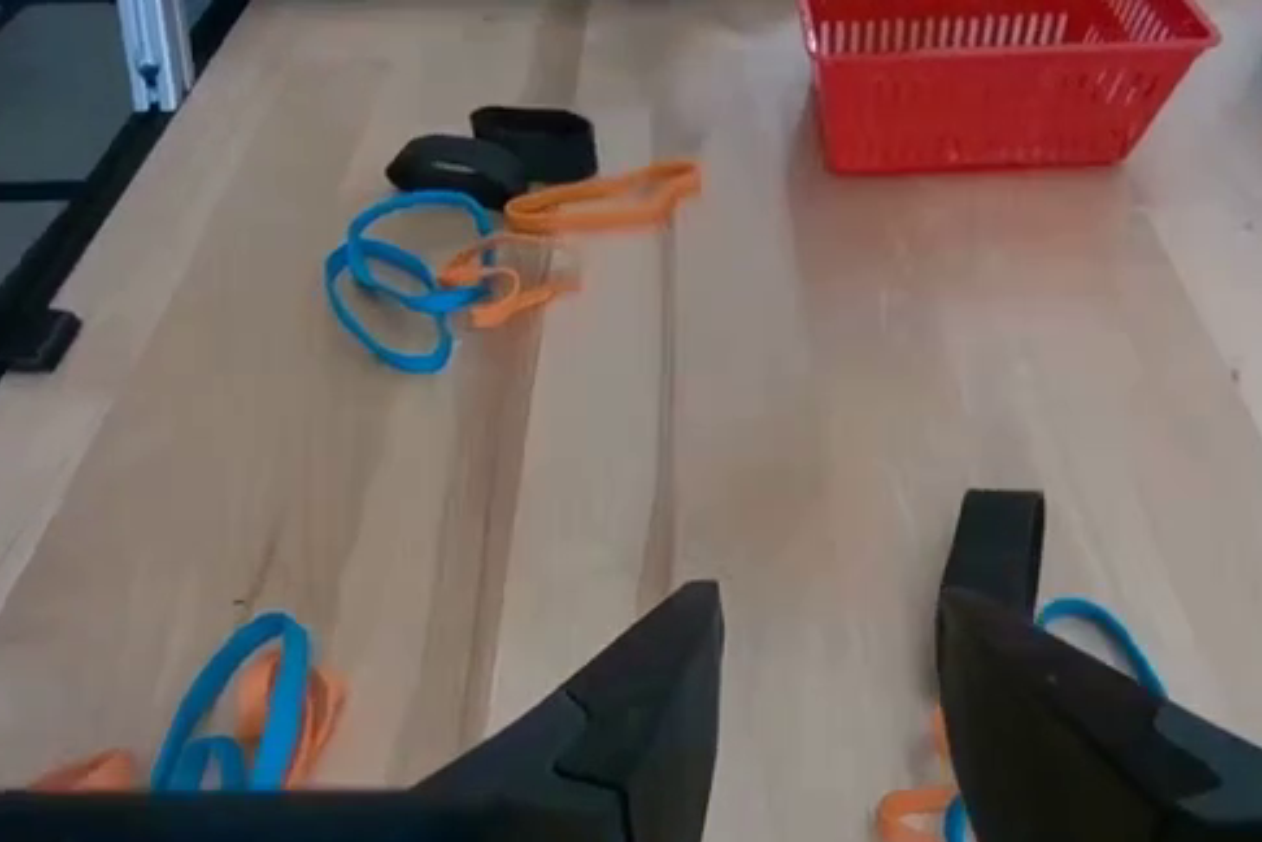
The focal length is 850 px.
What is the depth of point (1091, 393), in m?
0.279
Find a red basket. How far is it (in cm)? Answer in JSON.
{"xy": [964, 81], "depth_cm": 31.3}
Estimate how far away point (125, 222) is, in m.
0.337
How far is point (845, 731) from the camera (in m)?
0.212
